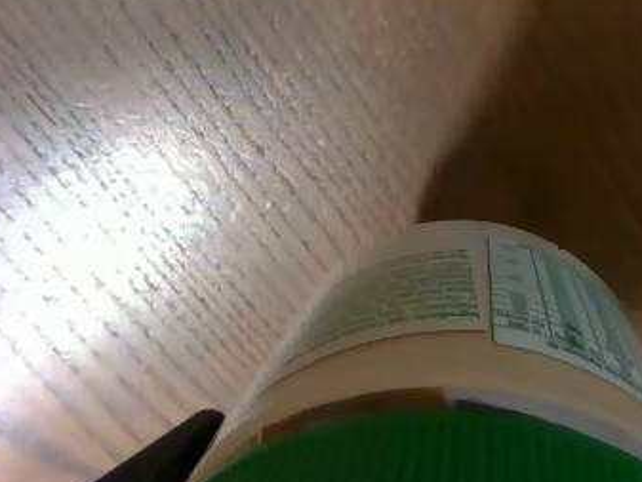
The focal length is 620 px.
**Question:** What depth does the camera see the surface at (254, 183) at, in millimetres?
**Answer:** Close to 148 mm.

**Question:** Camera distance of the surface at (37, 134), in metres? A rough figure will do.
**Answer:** The surface at (37, 134) sits about 0.15 m away.

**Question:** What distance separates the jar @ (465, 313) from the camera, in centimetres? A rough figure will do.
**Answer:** Maybe 8 cm.

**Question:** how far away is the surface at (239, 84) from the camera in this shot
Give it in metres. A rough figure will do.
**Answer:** Around 0.14 m.

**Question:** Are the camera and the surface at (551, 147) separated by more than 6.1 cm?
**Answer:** Yes.

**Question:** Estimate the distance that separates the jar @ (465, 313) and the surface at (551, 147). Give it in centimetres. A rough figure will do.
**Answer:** About 7 cm apart.

